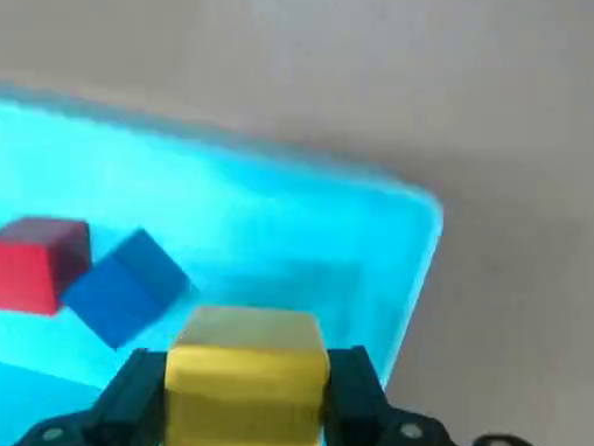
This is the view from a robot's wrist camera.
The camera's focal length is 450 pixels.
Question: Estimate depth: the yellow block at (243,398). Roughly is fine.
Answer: approximately 12 centimeters

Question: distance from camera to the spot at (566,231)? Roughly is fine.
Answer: approximately 29 centimeters

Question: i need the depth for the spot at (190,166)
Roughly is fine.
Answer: approximately 29 centimeters

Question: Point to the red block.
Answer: (30,263)

